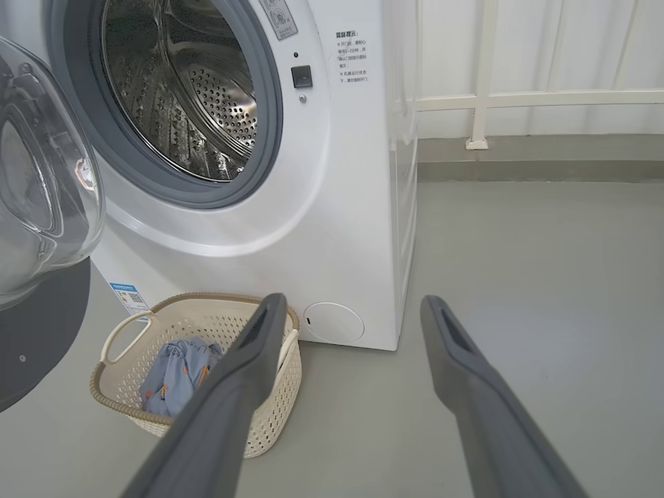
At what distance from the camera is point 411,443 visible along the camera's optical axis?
47.6 cm

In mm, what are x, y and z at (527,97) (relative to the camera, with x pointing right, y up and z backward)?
(605, 469, -1033)

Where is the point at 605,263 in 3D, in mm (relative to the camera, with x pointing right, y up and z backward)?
(596, -31, -721)

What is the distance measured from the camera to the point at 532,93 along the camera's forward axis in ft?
3.372

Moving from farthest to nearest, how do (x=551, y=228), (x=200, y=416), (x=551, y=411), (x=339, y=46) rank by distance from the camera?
1. (x=551, y=228)
2. (x=551, y=411)
3. (x=339, y=46)
4. (x=200, y=416)

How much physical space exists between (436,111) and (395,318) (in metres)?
0.907

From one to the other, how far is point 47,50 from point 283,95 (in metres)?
0.313

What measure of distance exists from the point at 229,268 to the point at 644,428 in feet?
2.106

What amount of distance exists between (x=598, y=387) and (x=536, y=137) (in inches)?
38.53

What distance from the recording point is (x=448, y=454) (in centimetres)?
45.8

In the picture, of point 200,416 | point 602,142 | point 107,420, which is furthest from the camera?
point 602,142

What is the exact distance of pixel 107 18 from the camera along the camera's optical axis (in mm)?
465

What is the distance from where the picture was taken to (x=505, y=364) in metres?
0.553

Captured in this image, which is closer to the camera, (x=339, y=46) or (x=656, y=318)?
(x=339, y=46)

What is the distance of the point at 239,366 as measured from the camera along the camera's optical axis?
0.072 meters

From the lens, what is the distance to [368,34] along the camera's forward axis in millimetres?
314

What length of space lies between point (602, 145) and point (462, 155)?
45.3 centimetres

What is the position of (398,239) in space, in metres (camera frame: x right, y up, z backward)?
(0.094, 0.013, -0.484)

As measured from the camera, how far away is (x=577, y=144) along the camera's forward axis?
111.0 cm

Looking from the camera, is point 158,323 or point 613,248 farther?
point 613,248

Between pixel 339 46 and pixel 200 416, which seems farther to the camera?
pixel 339 46

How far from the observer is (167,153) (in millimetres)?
561

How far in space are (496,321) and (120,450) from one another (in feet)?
2.192
